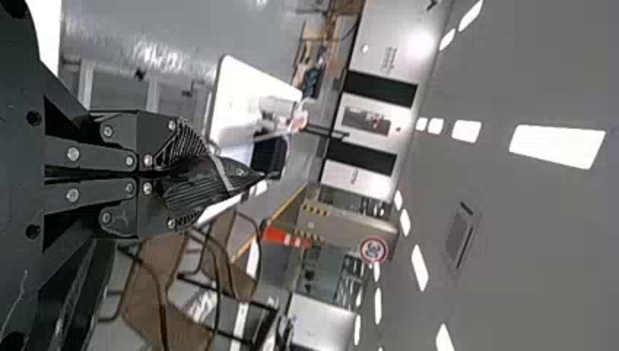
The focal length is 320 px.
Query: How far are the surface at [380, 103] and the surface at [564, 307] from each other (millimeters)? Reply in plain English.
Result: The distance of the surface at [380, 103] from the surface at [564, 307] is about 7867 mm.
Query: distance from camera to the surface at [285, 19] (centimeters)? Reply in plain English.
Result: The range from the camera to the surface at [285, 19] is 356.9 cm.
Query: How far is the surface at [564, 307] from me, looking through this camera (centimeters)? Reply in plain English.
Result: The distance from the camera to the surface at [564, 307] is 204.5 cm.
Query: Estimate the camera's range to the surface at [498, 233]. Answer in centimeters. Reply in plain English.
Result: The z-distance from the camera to the surface at [498, 233] is 313.1 cm.
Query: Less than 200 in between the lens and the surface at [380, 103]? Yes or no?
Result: No.
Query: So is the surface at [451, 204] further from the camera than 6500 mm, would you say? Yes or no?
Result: No.
